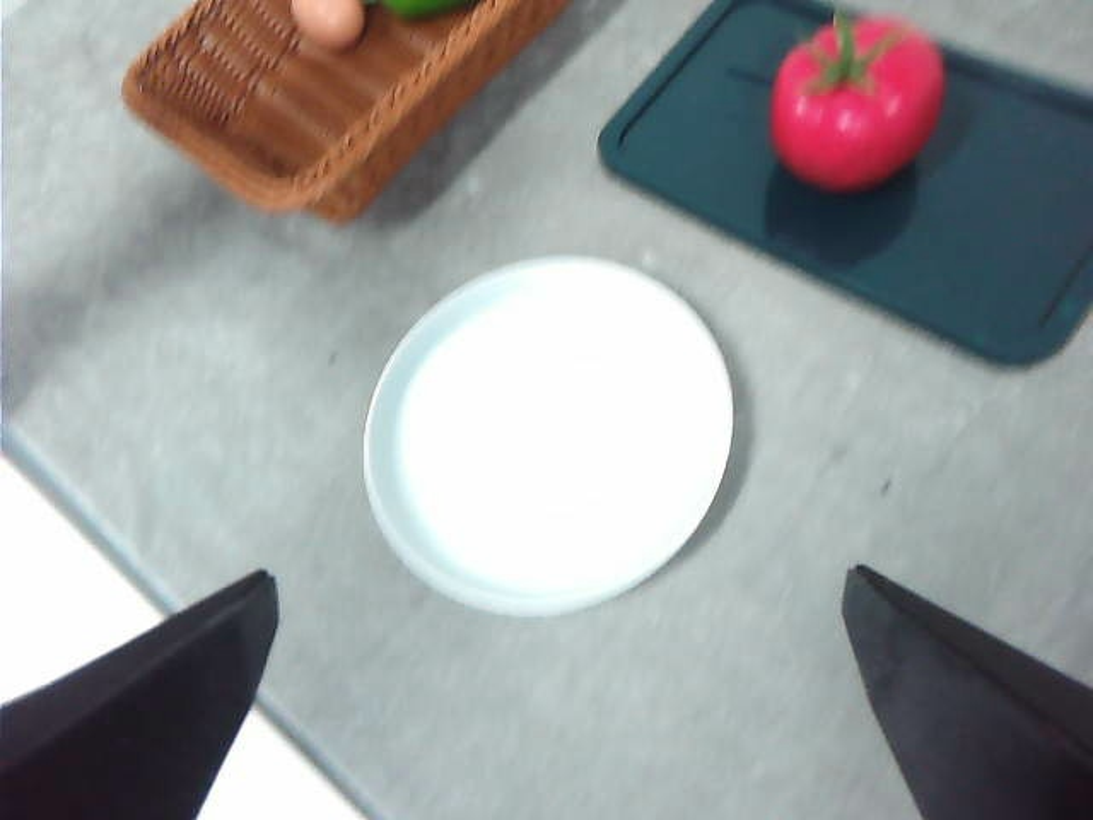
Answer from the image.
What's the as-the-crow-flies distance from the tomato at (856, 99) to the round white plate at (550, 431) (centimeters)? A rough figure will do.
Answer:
21 centimeters.
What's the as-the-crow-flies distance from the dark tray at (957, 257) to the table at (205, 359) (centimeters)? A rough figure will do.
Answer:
42 centimeters.
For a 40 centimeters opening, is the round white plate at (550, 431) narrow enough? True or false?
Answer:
True.
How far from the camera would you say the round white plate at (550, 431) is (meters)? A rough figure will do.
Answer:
0.39 meters.
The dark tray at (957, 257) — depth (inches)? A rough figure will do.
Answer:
15 inches.
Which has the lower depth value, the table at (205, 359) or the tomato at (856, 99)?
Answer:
The tomato.
